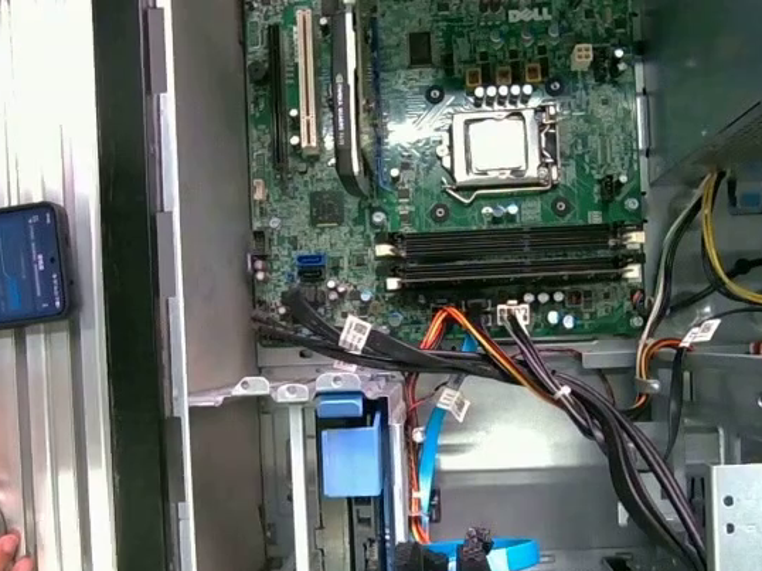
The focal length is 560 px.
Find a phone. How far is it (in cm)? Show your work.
Pixel: (10, 265)
Opposite edges: (4, 206), (15, 326)
Size in pixels = sqrt((15 - 4)^2 + (326 - 206)^2) = 121 px
Physical size ≈ 8.1 cm
Distance = focal length * physical size / size in pixels = 560 * 8.1 / 121 = 37.5 cm
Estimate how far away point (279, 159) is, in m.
0.35
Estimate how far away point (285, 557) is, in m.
0.37
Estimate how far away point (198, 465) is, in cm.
27.0
